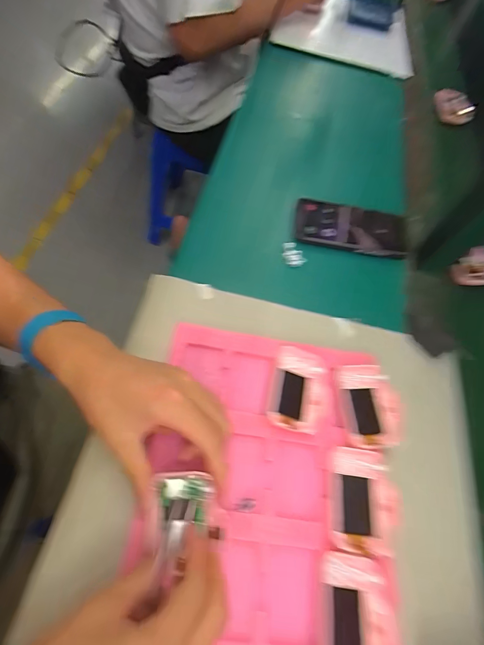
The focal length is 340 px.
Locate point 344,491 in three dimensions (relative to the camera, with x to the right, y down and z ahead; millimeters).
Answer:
(96, 159, 317)

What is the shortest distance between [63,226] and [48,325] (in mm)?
1547

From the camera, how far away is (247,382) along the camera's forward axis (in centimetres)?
35.8

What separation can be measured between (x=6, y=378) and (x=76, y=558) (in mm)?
264

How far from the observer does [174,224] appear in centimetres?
121.8

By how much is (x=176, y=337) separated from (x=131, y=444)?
125mm

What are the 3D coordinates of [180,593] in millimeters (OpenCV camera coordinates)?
(-39, 172, 215)

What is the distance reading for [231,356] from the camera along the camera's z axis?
365 mm

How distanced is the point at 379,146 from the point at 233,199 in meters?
0.513

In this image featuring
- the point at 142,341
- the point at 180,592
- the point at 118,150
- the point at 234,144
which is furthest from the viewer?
the point at 118,150

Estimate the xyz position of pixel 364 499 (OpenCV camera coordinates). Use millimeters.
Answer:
(114, 165, 314)

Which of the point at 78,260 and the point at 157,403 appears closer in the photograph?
the point at 157,403

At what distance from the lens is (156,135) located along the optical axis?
1.147 m

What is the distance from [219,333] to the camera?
0.374m

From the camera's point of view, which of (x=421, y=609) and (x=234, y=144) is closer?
(x=421, y=609)

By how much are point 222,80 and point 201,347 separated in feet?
2.430

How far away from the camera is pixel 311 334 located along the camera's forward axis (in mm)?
405

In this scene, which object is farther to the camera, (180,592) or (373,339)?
(373,339)

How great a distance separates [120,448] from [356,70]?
2.816ft

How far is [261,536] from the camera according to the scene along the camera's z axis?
0.958 ft

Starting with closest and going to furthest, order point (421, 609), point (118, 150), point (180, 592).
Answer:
point (180, 592) → point (421, 609) → point (118, 150)

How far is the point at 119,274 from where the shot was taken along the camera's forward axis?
1.589 meters

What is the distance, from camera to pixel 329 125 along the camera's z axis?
868 mm
